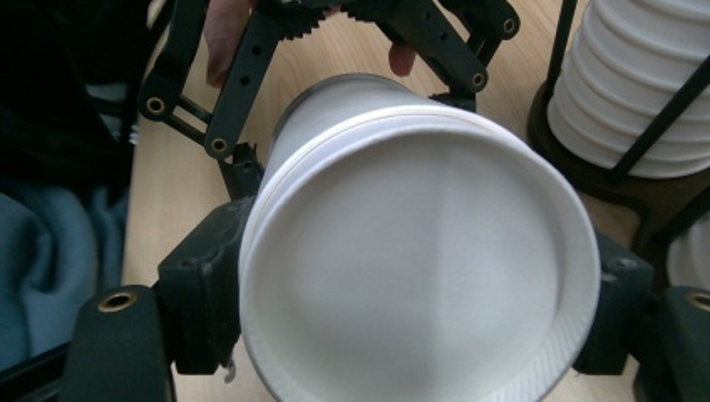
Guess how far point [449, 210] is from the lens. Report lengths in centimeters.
The depth is 6.3 cm.
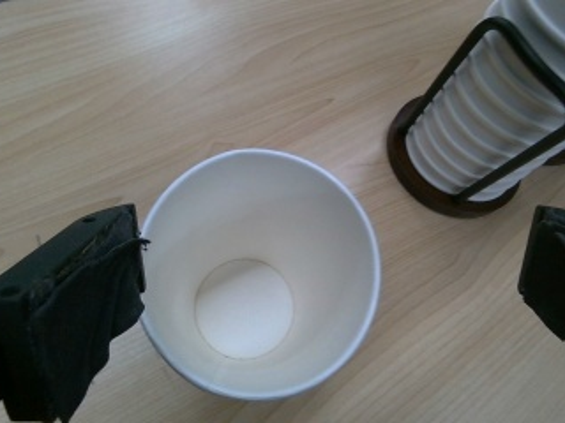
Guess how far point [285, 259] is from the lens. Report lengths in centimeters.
The depth is 22.2 cm.
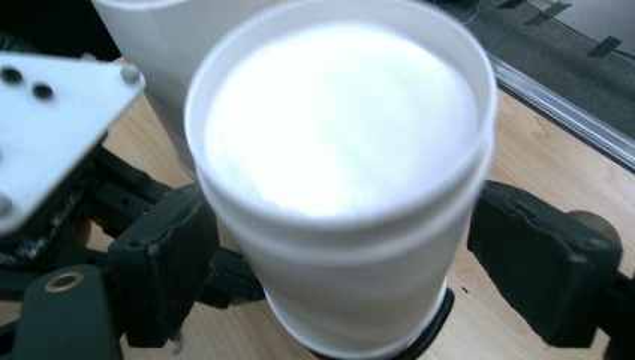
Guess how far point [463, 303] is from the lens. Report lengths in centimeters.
The depth is 26.8 cm.
